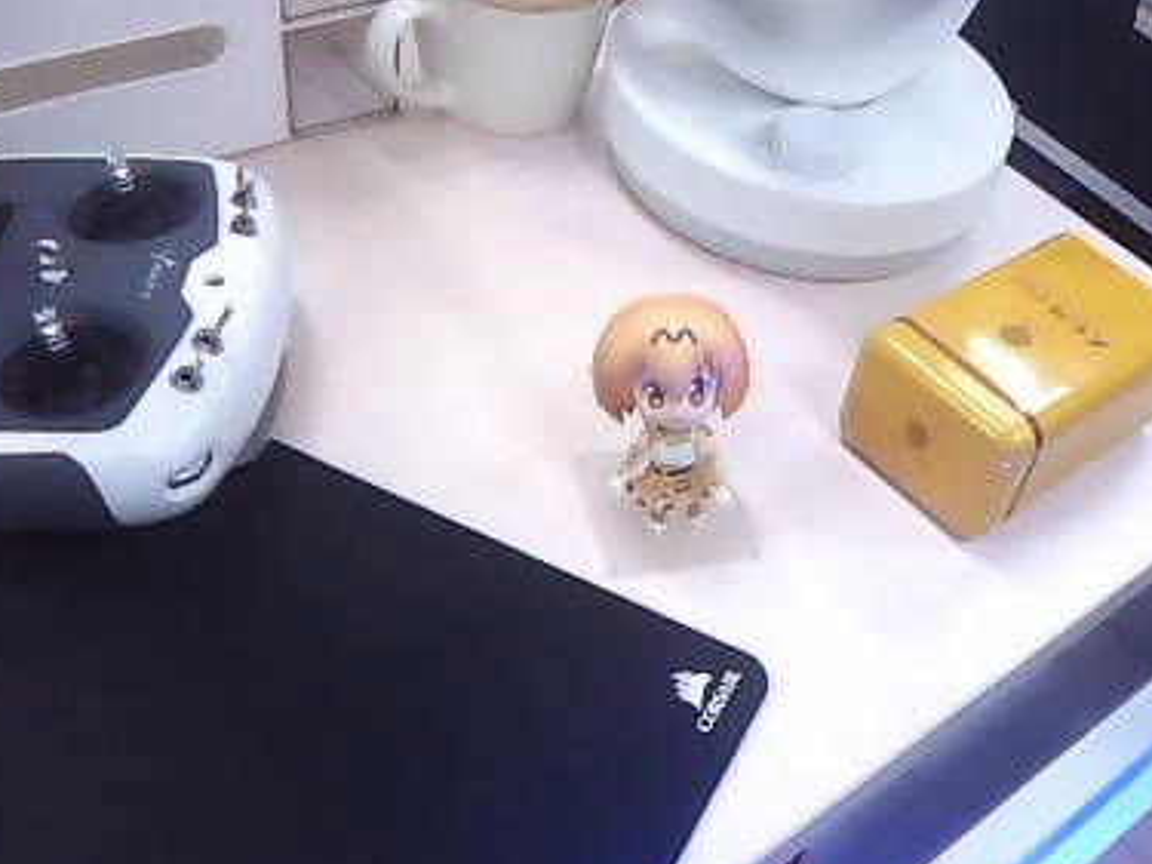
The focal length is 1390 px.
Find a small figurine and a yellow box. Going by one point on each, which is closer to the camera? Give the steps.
Small figurine: at (668, 361), depth ≈ 47.6 cm
Yellow box: at (1042, 361), depth ≈ 56.2 cm
Comparison: 47.6 < 56.2
Answer: small figurine
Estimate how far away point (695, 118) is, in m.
0.644
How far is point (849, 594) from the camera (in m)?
0.543
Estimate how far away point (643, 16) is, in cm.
67.7
